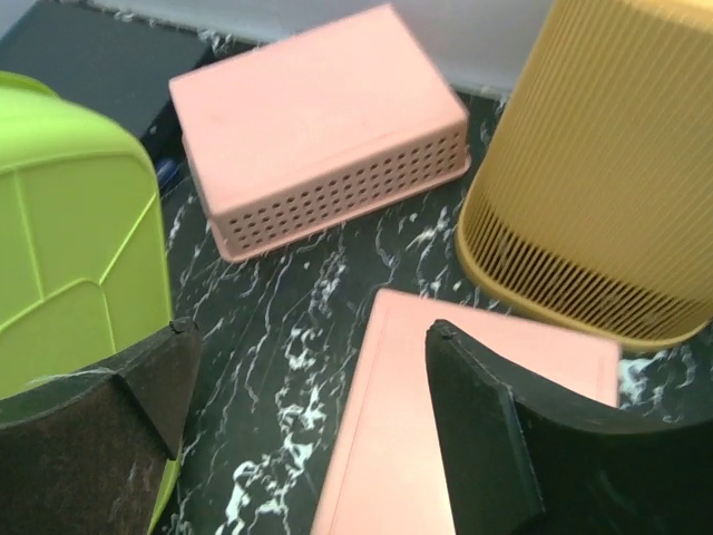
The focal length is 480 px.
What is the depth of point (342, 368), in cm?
46.0
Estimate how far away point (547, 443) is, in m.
0.067
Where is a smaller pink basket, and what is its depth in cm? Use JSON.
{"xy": [325, 116], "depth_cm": 48.6}
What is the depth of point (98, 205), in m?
0.265
